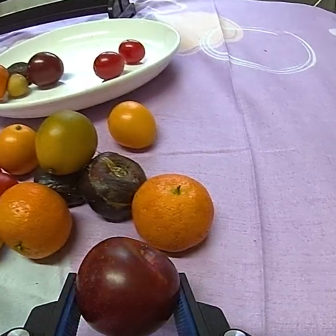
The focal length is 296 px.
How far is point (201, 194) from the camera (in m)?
0.149
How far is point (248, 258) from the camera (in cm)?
15.2
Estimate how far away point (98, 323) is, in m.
0.099
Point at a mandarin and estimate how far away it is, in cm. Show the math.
Pixel: (172, 213)
Edges: (136, 192), (209, 231)
Apparent size = √((209 − 136)² + (231 − 192)²) = 83 px
Physical size ≈ 4.4 cm
Distance from the camera = focal length × physical size / apparent size = 296 × 4.4 / 83 = 15.7 cm
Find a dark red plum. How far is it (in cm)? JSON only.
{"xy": [127, 288], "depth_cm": 9.5}
